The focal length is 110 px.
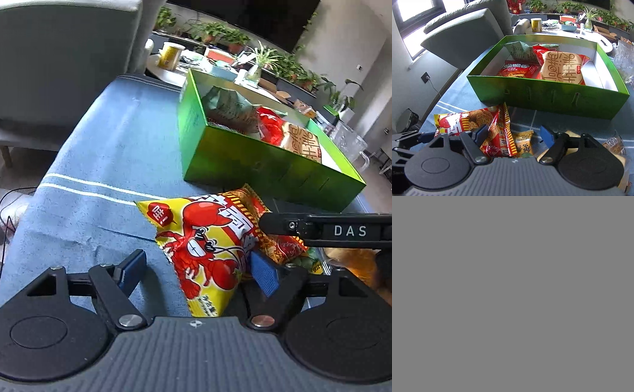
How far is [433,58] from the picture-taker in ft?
2.81

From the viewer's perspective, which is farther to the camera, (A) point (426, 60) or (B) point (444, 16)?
(A) point (426, 60)

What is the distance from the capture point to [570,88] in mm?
133

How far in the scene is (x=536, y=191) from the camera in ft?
0.11

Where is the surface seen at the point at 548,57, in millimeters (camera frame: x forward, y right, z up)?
(176, 58, 72)

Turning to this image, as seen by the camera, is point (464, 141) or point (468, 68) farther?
point (468, 68)

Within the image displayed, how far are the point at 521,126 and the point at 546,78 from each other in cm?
8.7

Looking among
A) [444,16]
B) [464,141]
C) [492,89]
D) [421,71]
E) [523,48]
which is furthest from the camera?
[421,71]

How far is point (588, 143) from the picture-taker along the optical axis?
0.233 feet

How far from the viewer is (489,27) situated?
0.41 meters

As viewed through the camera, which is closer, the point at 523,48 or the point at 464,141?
the point at 464,141

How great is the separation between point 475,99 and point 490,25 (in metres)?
0.36

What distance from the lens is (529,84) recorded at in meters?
0.15

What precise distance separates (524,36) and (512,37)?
36 millimetres

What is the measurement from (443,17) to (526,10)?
194.6 centimetres

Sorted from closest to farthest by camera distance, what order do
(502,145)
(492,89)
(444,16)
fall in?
(502,145) < (492,89) < (444,16)

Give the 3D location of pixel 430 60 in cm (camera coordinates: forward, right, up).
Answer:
(83.2, -82.7, 39.3)

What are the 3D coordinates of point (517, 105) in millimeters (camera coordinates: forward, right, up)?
(198, 5, -10)

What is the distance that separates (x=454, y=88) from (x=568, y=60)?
0.919ft

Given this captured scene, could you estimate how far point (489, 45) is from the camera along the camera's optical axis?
1.743ft

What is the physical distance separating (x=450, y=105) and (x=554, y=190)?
263 millimetres

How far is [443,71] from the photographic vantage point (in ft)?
3.37

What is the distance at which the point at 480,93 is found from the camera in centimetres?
20.5
